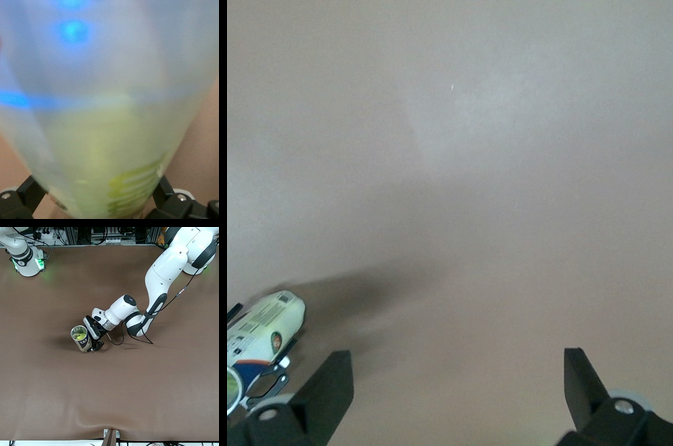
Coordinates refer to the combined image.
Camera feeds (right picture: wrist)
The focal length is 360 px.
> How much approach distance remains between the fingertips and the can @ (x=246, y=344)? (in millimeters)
246 mm
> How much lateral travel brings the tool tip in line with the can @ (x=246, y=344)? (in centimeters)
Left: 26.3 cm
